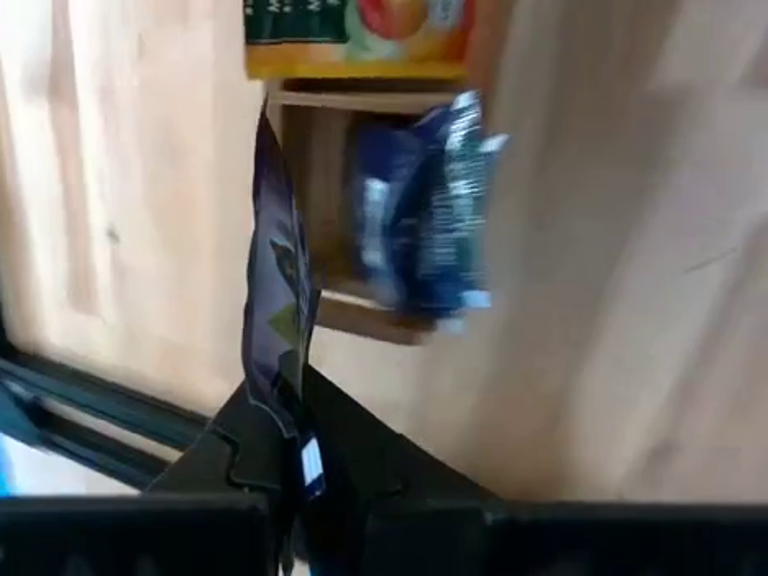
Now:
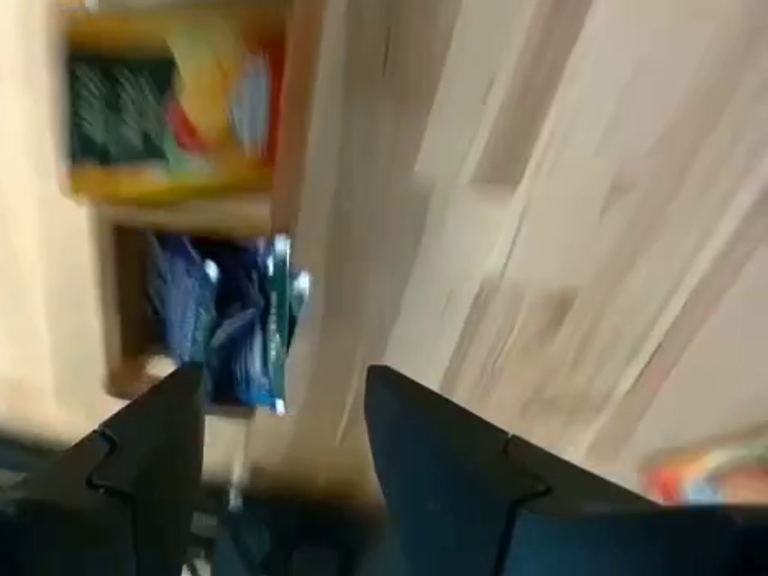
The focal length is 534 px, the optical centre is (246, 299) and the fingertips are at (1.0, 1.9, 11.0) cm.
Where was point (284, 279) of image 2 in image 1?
[473, 143]
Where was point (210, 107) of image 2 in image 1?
out of view
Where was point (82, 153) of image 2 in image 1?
[257, 37]
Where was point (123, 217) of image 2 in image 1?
[299, 98]
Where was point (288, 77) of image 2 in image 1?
out of view
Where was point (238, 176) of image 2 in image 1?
[424, 67]
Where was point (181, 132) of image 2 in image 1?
[366, 5]
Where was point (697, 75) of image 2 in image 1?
out of view
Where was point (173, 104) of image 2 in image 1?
out of view
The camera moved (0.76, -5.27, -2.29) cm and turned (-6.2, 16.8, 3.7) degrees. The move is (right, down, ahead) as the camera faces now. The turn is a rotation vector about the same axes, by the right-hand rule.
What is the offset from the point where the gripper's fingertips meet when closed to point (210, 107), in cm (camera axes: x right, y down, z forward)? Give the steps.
In image 1: out of view, so can't triangulate
Estimated depth ≈ 18.6 cm
Right of the camera = (x - centre x) * depth / focal length = (210 - 246) * 18.6 / 534 = -1.3 cm
Down from the camera = (y - centre y) * depth / focal length = (107 - 299) * 18.6 / 534 = -6.7 cm
From the fingertips = (right, down, depth) - fingertips = (-1.3, -6.7, 18.6) - (1.0, 1.9, 11.0) = (-2.3, -8.6, 7.6) cm
Between the fingers? no
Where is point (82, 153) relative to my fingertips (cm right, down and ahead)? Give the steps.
In image 1: (257, 37)
Lens distortion: small
With the camera's turn undone = (257, 37) rotated by (6.2, -16.8, -3.7) degrees = (71, -48)
Shift in y = -48 - 153 = -201 px
Pixels from centre = -48 - 299 = -347 px
Depth = (focal length * move down - pixels from centre * move ahead) / shift = (534 * (-5.27) - (-347) * (-2.29)) / (-201) = (-2814.18 - 794.63) / (-201) = -3608.81 / (-201) = 18.0 cm
Right of the camera = (x - centre x) * depth / focal length = (82 - 246) * 18.0 / 534 = -5.5 cm
Down from the camera = (y - centre y) * depth / focal length = (153 - 299) * 18.0 / 534 = -4.9 cm
From the fingertips = (right, down, depth) - fingertips = (-5.5, -4.9, 18.0) - (1.0, 1.9, 11.0) = (-6.5, -6.8, 7.0) cm
Between the fingers? no
